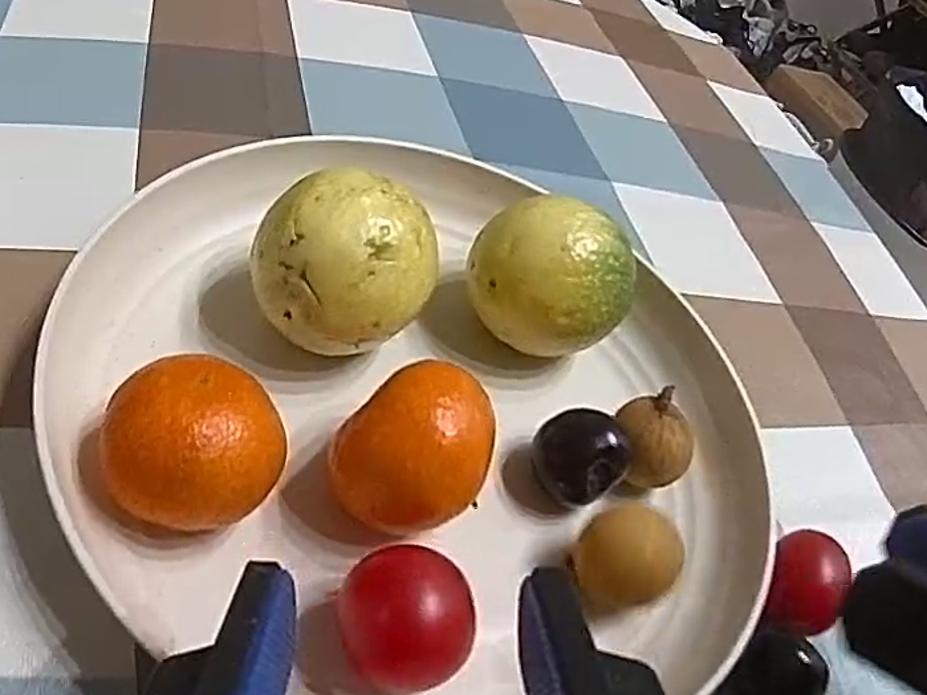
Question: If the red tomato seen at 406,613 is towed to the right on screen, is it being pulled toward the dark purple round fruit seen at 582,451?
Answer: yes

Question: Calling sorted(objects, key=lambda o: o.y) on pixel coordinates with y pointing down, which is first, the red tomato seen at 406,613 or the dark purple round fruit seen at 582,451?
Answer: the dark purple round fruit

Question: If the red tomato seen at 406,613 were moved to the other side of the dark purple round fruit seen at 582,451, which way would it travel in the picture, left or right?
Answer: right

